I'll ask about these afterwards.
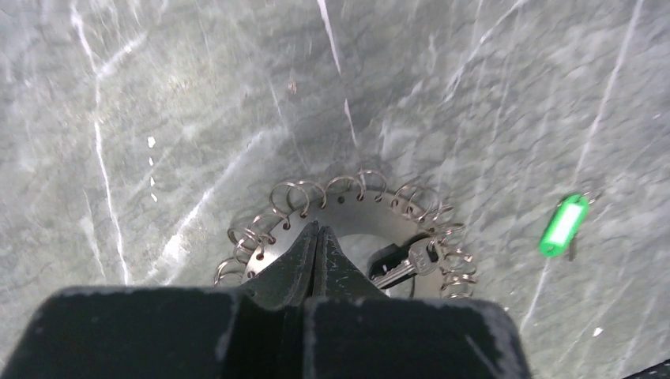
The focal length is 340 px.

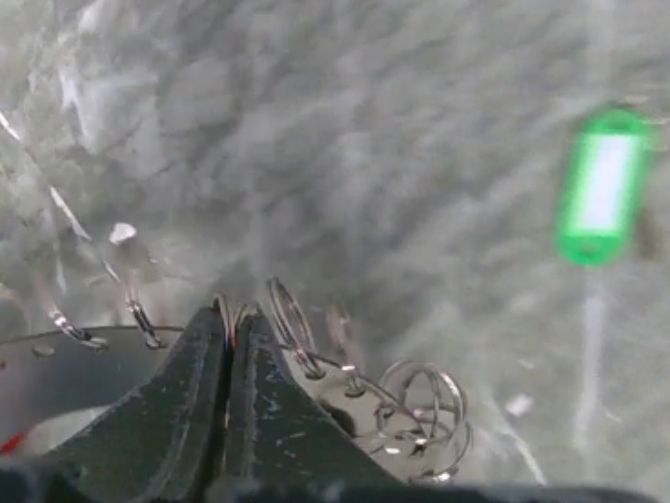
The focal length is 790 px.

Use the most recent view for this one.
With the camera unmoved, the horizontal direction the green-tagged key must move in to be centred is left.
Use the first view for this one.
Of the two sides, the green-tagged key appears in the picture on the right.
